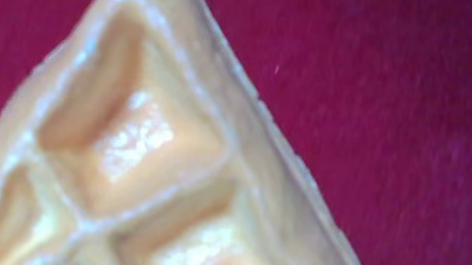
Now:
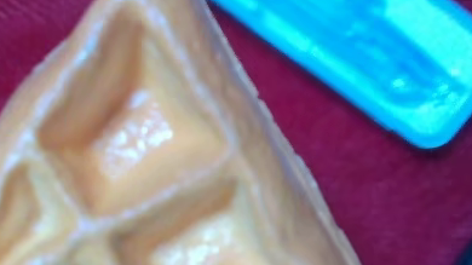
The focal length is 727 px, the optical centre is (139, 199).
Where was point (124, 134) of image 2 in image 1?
moved
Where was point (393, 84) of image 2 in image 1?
out of view
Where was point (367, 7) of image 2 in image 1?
out of view
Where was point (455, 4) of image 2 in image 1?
out of view
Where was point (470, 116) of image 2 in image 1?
out of view
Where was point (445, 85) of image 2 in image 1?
out of view
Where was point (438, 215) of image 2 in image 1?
out of view
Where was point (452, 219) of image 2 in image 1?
out of view
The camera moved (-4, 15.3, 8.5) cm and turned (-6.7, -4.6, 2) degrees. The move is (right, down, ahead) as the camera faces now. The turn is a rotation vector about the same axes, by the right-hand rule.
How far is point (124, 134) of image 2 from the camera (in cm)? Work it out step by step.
Same point in image 1: it moved, so can't triangulate
Depth ≈ 9.1 cm
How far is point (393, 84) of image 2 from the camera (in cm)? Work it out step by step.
Same point in image 1: out of view, so can't triangulate
Depth ≈ 20.4 cm
